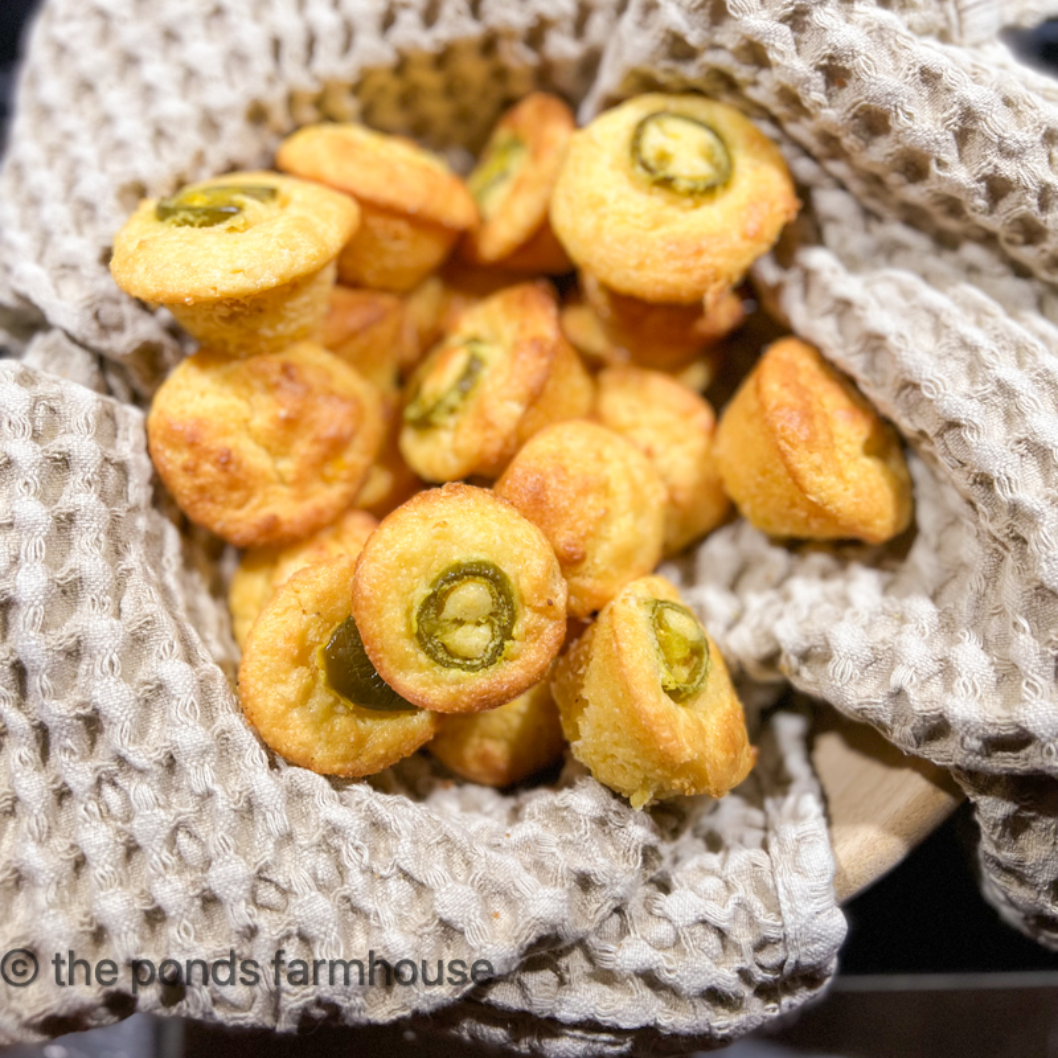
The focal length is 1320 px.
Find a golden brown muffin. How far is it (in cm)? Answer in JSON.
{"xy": [672, 197], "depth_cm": 27.0}
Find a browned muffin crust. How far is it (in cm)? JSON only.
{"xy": [263, 441], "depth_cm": 27.1}
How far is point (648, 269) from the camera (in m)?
0.269
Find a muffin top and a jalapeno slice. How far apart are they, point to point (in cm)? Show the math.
Muffin top: pixel (232, 238), depth ~ 25.0 cm
Jalapeno slice: pixel (210, 204), depth ~ 26.1 cm
Offset in the image plane ~ 1.1 cm
Depth offset = 26.1 - 25.0 = 1.1 cm
Straight-line distance = sqrt(offset in the image plane**2 + depth offset**2) = sqrt(1.1**2 + 1.1**2) = 1.6 cm
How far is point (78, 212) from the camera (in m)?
0.275
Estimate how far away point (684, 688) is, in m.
0.249
